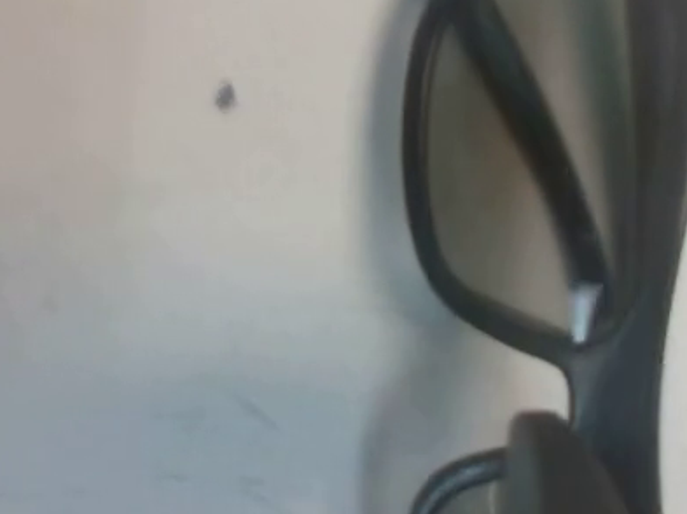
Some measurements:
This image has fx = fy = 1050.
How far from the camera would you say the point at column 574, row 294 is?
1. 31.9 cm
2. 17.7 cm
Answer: 2.
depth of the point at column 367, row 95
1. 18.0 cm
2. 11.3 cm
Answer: 1.
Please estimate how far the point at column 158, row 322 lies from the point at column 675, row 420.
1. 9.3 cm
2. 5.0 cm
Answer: 1.
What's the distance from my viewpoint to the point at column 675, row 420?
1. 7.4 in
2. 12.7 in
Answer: 1.
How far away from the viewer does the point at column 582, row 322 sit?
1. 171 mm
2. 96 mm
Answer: 1.
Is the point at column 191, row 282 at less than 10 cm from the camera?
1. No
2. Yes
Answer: 1.
